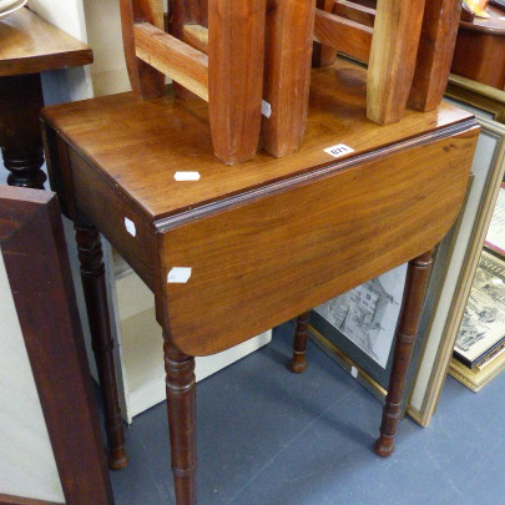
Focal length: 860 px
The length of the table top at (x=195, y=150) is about 61 cm.
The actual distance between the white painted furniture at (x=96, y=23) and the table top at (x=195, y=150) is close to 36 cm.
